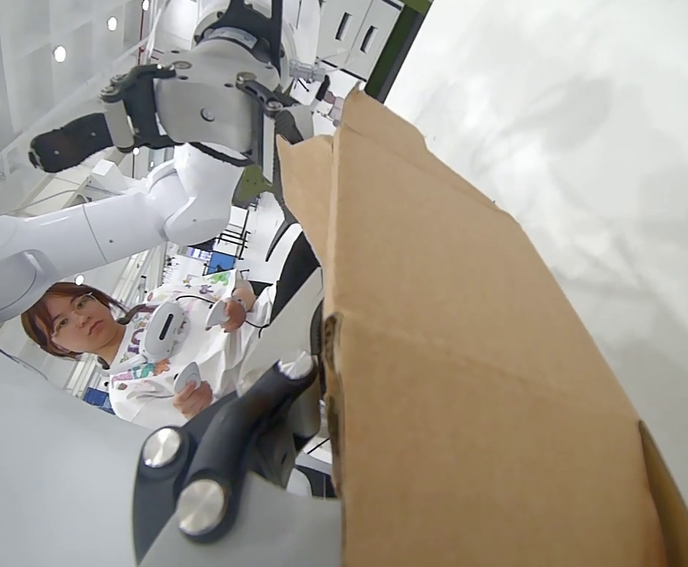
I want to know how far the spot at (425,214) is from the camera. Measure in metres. 0.093
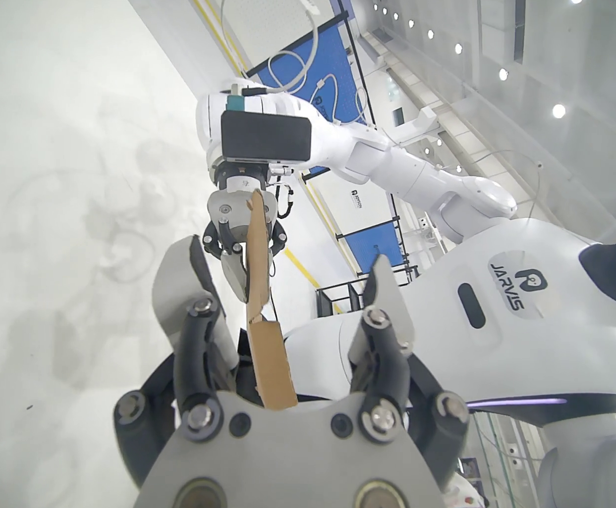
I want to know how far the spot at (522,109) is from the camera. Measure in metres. 3.706
